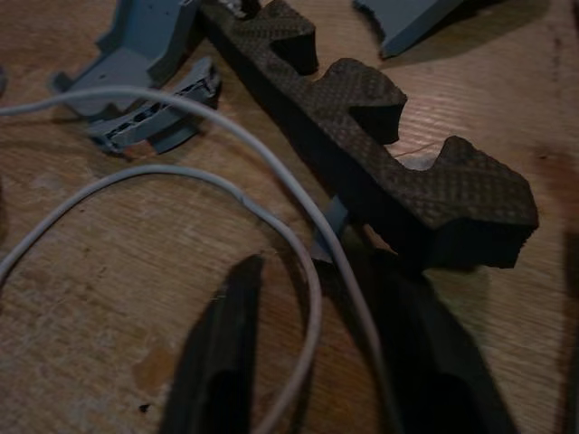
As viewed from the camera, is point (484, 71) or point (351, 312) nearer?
point (351, 312)

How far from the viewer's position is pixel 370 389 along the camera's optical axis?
85 millimetres

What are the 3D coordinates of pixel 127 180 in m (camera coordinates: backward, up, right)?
(-0.129, 0.011, -0.058)

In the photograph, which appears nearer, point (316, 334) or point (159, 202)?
point (316, 334)

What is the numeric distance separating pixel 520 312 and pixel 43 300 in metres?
0.14

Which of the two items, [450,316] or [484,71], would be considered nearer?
[450,316]

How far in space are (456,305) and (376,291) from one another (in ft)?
0.09

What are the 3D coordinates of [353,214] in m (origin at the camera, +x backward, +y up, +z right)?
(-0.103, -0.001, 0.017)

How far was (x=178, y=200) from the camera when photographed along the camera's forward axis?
0.12 metres

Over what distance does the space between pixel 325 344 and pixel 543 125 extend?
0.320 feet

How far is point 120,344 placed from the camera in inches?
4.17

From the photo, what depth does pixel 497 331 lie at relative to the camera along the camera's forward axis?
0.10m

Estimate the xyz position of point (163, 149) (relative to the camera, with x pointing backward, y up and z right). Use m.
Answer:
(-0.134, 0.023, -0.047)

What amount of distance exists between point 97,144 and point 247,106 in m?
0.06

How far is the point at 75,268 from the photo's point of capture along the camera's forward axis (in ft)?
0.39

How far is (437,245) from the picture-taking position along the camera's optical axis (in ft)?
0.29

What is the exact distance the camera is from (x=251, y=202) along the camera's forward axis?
91 millimetres

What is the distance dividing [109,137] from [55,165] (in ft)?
0.10

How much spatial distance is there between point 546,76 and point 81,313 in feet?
0.56

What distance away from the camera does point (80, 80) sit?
154 millimetres

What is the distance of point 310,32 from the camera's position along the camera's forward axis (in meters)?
0.11
